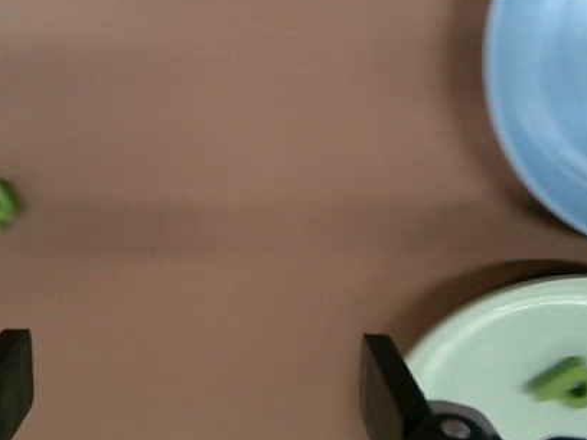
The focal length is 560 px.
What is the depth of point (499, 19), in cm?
24.0
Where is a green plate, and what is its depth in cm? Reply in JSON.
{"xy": [482, 359], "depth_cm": 29.2}
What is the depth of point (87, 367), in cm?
33.3
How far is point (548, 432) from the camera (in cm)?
29.8
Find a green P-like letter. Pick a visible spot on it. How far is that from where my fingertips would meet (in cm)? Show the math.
Where the fingertips would meet: at (197, 360), depth ≈ 16.4 cm
Green P-like letter: at (571, 384), depth ≈ 28.2 cm
Forward = object depth − fingertip depth = 28.2 − 16.4 = 11.8 cm
Right of the fingertips ≈ 18.3 cm
Down from the fingertips ≈ 5.8 cm
Total distance = √(forward² + right² + down²) = √(11.8² + 18.3² + 5.8²) = 22.5 cm
